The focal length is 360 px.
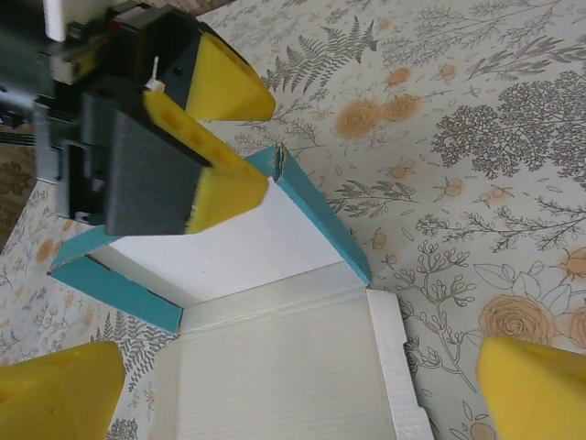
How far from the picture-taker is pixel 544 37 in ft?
0.937

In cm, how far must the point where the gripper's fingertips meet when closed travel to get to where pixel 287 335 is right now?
20.7

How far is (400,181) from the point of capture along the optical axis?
0.974 ft

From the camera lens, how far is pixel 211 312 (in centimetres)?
33.8

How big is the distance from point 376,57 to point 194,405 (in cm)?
37.4

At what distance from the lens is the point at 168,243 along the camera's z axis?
264mm

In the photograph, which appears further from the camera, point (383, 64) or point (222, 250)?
point (383, 64)

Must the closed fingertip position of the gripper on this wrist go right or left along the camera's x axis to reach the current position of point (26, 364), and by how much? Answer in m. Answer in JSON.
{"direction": "left", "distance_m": 0.061}

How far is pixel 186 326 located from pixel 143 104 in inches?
10.46

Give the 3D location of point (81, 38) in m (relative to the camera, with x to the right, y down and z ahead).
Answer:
(-0.090, -0.076, 0.149)

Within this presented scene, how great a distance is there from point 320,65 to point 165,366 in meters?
0.355

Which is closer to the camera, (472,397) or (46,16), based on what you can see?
(46,16)

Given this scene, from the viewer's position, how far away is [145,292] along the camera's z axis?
321 mm

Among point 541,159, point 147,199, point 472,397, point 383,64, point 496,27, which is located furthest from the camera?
point 383,64

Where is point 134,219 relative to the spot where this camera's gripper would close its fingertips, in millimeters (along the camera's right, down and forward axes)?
(-67, -36, 52)

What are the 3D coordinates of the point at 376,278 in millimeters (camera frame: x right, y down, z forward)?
(62, 45, 274)

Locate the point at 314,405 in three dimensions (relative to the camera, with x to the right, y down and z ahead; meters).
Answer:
(0.014, 0.135, 0.258)

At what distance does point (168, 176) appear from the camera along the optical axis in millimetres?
134

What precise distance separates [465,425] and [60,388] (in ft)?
0.730

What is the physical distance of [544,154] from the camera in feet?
0.821

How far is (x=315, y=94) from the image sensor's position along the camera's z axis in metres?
0.388

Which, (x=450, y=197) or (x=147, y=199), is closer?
(x=147, y=199)

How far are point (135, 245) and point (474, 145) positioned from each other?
0.889 ft

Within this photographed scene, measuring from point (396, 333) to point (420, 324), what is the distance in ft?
0.059

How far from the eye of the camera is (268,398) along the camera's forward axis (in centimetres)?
27.7

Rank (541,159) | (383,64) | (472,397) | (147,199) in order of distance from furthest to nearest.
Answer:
1. (383,64)
2. (541,159)
3. (472,397)
4. (147,199)

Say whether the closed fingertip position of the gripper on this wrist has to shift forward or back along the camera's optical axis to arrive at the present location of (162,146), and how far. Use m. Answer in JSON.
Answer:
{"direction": "forward", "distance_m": 0.033}
